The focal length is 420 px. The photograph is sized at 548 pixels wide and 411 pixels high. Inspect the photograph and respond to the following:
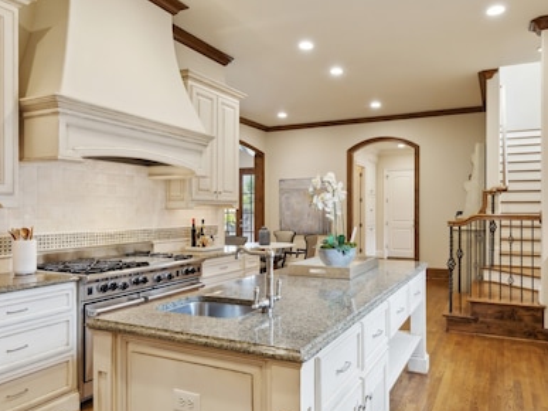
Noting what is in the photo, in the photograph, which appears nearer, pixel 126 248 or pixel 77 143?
pixel 77 143

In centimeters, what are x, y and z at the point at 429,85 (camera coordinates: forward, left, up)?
(572, -218, 166)

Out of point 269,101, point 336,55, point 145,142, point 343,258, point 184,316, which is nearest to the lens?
point 184,316

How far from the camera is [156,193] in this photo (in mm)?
4174

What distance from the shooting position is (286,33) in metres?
4.13

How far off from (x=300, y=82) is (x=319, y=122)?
2.39m

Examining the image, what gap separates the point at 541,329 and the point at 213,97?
3975mm

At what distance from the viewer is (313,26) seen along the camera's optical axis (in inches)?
156

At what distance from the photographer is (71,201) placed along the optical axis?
3379mm

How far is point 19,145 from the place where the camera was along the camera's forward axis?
2785 millimetres

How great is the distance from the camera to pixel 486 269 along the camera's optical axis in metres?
4.90

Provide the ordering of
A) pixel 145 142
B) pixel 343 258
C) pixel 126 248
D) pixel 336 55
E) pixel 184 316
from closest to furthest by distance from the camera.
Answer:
pixel 184 316, pixel 343 258, pixel 145 142, pixel 126 248, pixel 336 55

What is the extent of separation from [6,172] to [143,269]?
1.07 m

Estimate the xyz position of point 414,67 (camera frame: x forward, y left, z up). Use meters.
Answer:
(5.00, -1.71, 1.67)

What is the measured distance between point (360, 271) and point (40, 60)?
2462 mm

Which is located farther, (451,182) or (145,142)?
(451,182)

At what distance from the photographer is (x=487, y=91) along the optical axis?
522 centimetres

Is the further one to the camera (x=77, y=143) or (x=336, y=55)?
(x=336, y=55)

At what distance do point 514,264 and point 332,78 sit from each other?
3.33 metres

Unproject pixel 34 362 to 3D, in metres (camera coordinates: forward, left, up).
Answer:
(2.54, 1.37, -0.91)

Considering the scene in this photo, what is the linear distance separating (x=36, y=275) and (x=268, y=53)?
3.19 meters

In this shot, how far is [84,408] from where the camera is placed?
9.37 feet

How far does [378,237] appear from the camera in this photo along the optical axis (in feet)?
34.5
